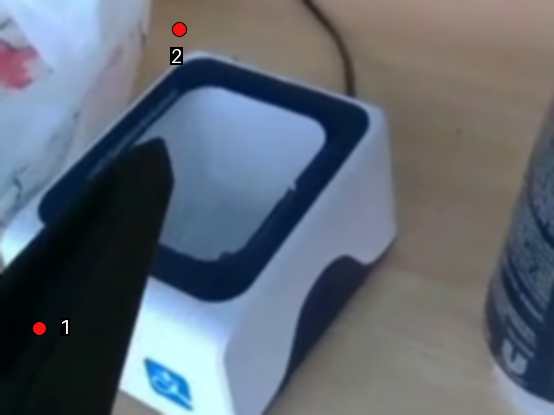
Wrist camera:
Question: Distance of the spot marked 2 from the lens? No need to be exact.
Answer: Looking through the camera, the spot marked 2 is about 45 cm away.

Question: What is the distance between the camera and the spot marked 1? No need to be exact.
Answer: The depth of the spot marked 1 is 9 cm.

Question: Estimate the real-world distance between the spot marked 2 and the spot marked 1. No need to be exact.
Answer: The actual distance between the spot marked 2 and the spot marked 1 is close to 39 cm.

